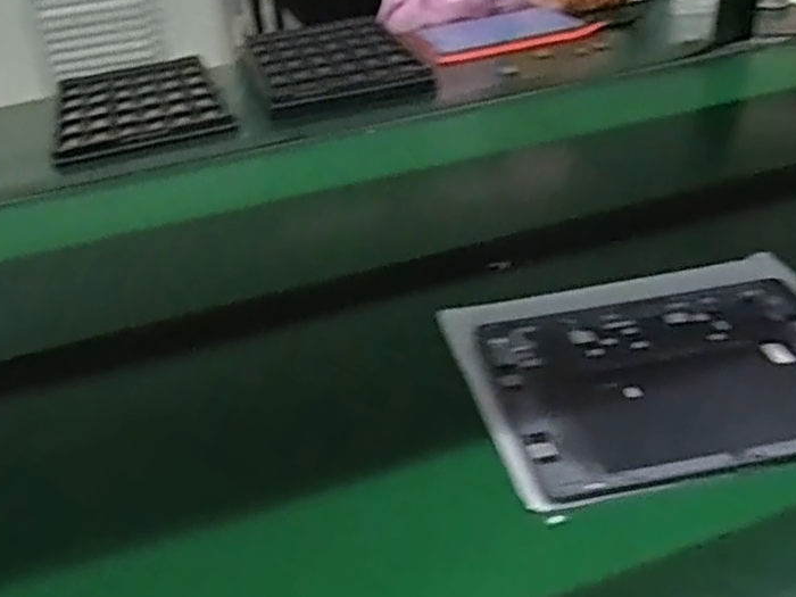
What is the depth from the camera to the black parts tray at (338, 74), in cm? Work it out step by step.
Edge pixels: (251, 84), (416, 55)
True span parallel to the image plane ~ 24.9 cm
Span in pixels = sqrt((416 - 251)**2 + (84 - 55)**2) = 168 px
Focal length ~ 780 px
Distance from the camera = focal length * true span / span in pixels = 780 * 24.9 / 168 = 115.6 cm
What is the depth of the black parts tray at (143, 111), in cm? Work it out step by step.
Edge pixels: (50, 156), (236, 118)
True span parallel to the image plane ~ 26.8 cm
Span in pixels = sqrt((236 - 50)**2 + (156 - 118)**2) = 190 px
Distance from the camera = focal length * true span / span in pixels = 780 * 26.8 / 190 = 110.0 cm
